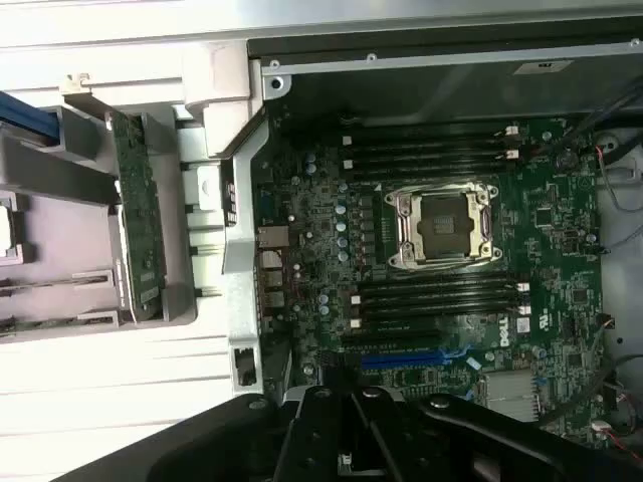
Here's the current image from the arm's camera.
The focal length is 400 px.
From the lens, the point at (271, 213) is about 349 mm away.
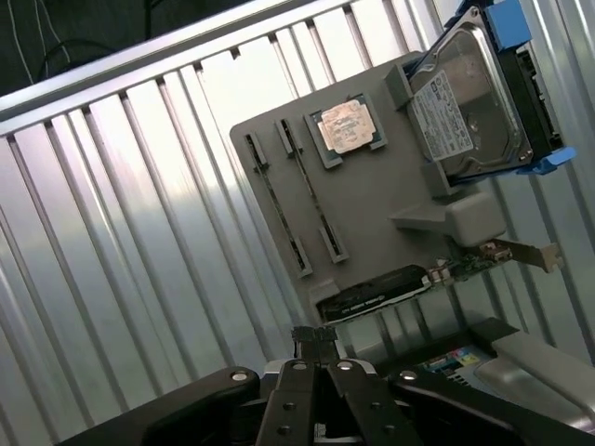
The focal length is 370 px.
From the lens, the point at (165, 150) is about 366 mm away.
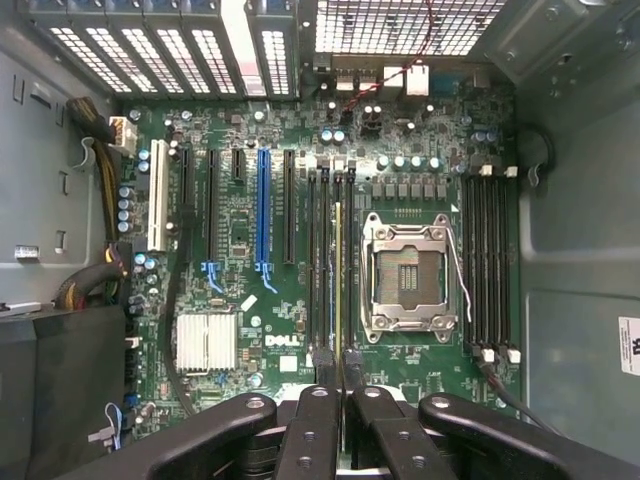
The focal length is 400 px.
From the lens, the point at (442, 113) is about 324 mm away.
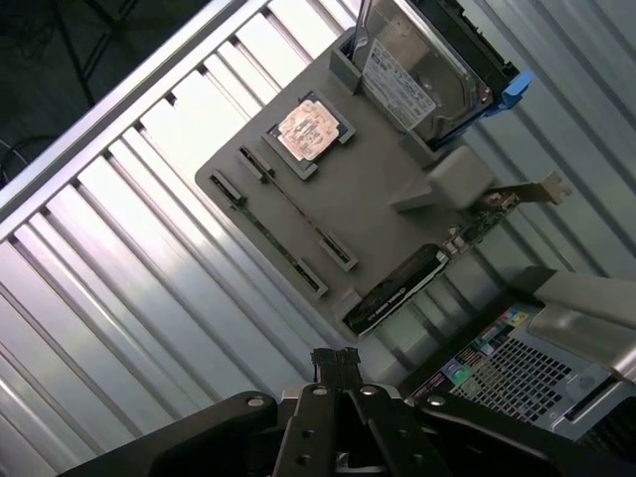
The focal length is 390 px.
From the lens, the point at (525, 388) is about 261 mm away.
